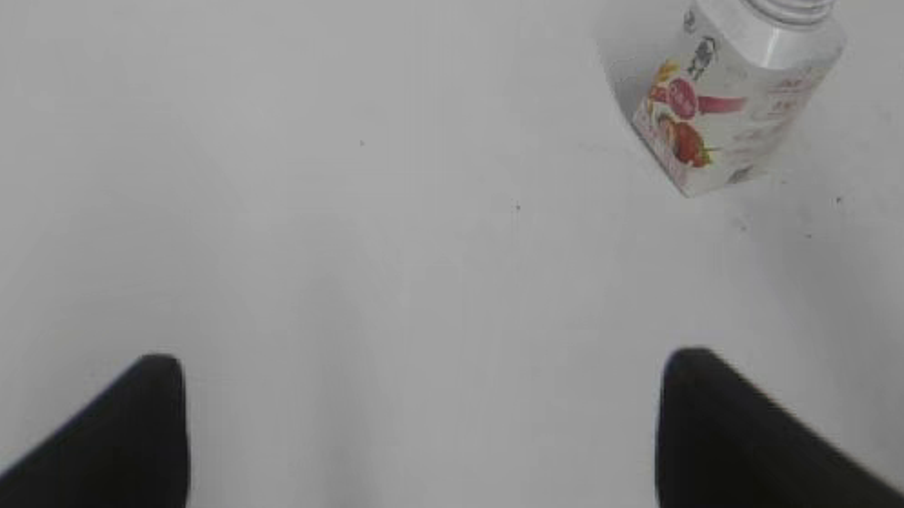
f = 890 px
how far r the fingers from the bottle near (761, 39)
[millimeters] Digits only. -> 270
